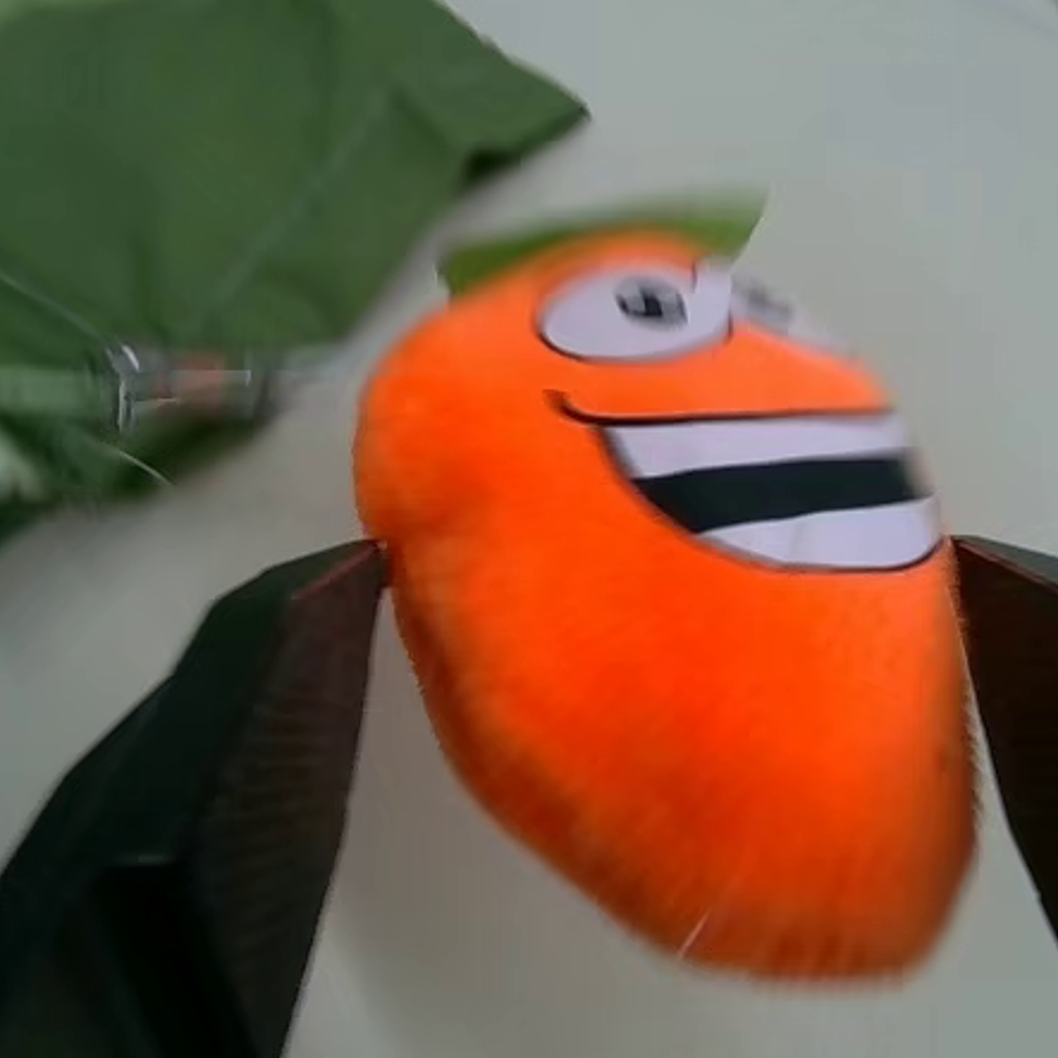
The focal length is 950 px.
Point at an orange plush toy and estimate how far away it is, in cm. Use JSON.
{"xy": [669, 631], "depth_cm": 8.4}
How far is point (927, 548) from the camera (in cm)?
9.7
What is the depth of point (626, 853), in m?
0.077
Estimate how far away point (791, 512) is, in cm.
9.3
